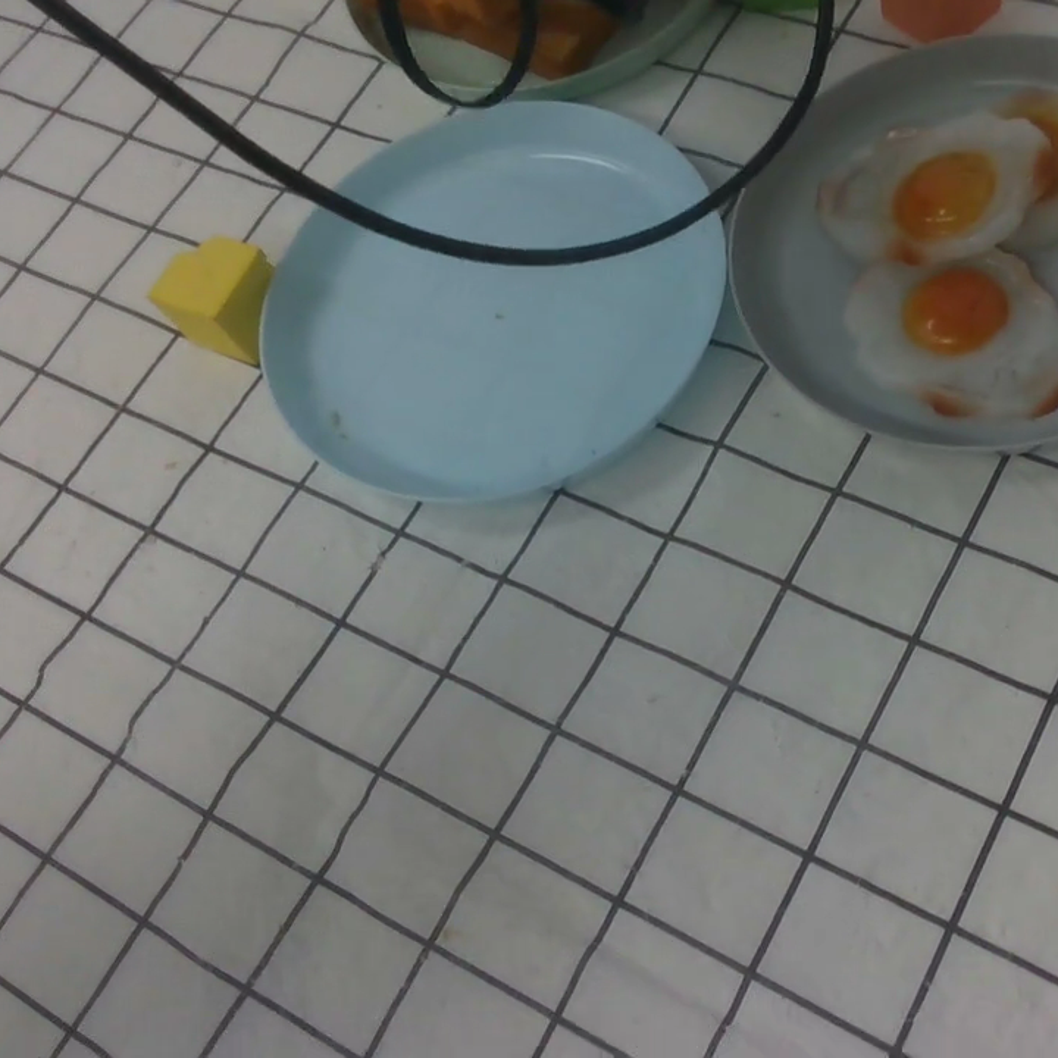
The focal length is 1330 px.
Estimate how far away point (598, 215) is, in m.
0.547
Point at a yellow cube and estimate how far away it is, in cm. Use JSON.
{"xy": [212, 284], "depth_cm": 52.8}
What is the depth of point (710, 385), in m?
0.503
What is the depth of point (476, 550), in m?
0.492
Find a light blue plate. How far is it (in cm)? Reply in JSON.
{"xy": [468, 376], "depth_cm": 52.6}
